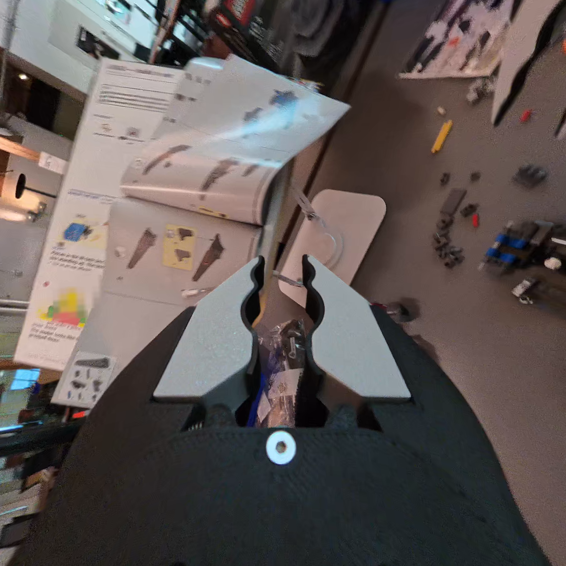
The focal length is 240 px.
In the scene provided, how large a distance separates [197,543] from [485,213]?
1.229 ft

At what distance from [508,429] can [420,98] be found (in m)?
0.455

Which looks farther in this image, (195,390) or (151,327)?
(151,327)

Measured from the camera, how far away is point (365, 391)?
0.064m

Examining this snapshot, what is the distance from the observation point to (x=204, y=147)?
0.959 ft

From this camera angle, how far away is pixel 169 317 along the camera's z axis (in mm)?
295

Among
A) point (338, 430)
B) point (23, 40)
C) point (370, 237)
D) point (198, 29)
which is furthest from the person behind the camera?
point (23, 40)

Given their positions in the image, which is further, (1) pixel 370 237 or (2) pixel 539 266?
(1) pixel 370 237

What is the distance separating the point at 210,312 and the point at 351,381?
55mm

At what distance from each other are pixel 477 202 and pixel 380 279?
0.147 m

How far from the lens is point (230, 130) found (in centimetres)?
30.9

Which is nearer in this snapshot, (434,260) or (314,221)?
(434,260)

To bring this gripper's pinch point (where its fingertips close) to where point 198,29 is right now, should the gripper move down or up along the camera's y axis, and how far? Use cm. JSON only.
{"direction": "up", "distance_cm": 450.7}

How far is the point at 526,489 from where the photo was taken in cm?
21.9

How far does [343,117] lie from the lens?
48.6 centimetres

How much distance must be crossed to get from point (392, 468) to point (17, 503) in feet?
26.250

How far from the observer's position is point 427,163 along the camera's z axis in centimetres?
34.5

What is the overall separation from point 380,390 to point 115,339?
325 millimetres

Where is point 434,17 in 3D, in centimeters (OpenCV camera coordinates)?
(24.4, -42.8, 38.2)

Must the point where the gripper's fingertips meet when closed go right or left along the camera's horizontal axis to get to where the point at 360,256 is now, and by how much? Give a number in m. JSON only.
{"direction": "right", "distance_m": 0.126}

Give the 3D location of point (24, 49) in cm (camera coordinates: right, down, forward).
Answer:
(-534.4, -482.6, 491.1)

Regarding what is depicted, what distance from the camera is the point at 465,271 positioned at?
285mm

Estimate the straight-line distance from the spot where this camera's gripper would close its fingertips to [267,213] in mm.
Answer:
157

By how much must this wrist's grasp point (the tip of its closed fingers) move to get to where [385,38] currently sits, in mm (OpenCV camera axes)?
(192, -445, 295)

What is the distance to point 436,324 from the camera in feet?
0.972

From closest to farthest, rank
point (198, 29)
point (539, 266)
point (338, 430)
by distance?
1. point (338, 430)
2. point (539, 266)
3. point (198, 29)

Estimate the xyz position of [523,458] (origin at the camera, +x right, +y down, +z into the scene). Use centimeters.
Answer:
(22.7, 16.6, 22.4)
